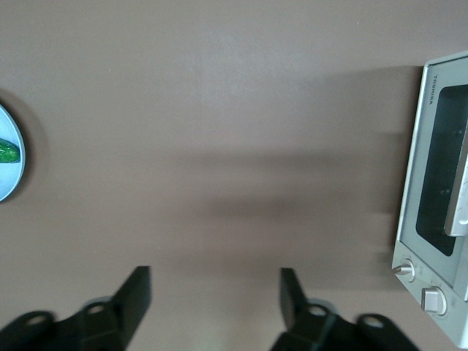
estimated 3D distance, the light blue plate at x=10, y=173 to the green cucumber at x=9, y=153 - 4.7 centimetres.
